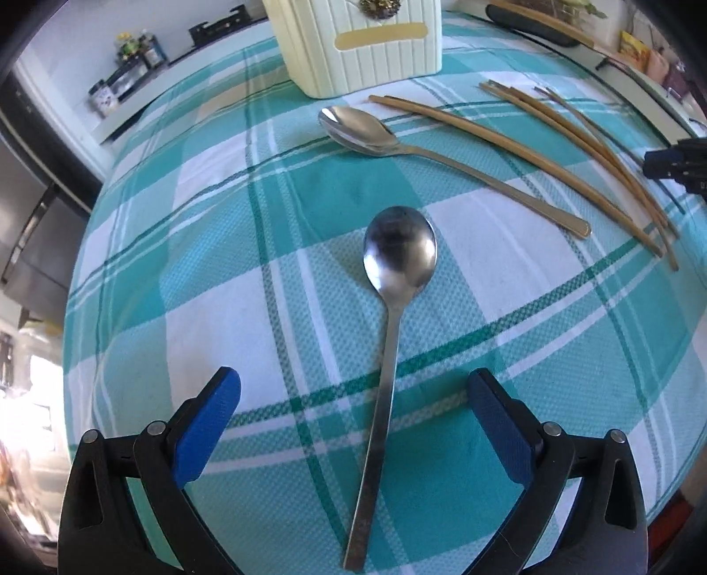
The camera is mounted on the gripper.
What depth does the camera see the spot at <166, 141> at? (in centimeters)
26.4
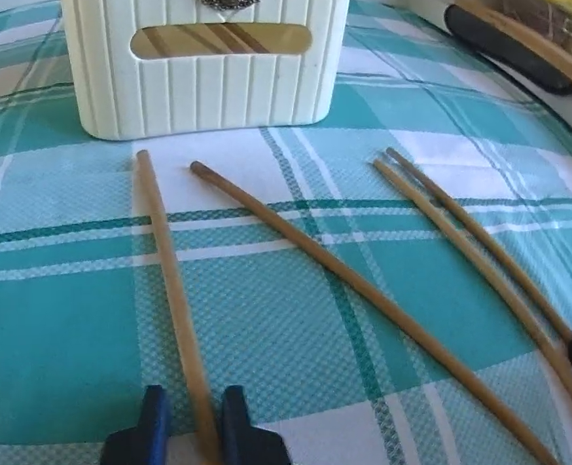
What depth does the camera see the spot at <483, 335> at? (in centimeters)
16.0
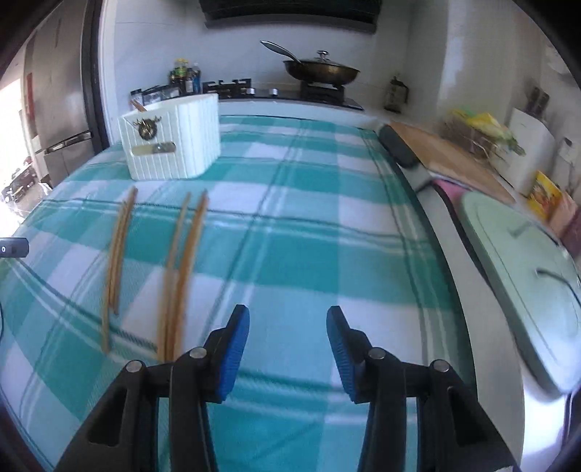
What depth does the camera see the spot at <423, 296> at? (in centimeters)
18.5
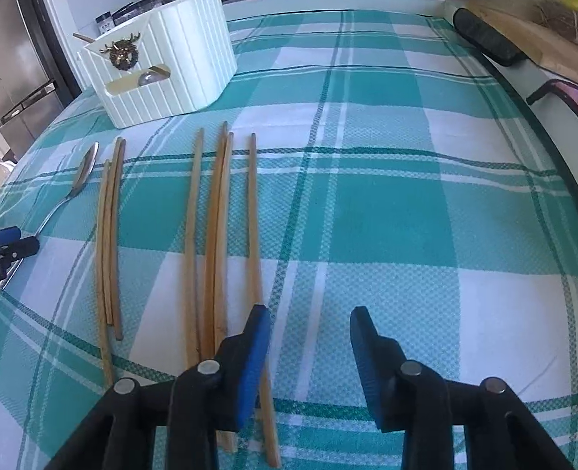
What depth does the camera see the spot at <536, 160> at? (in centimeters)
17.0
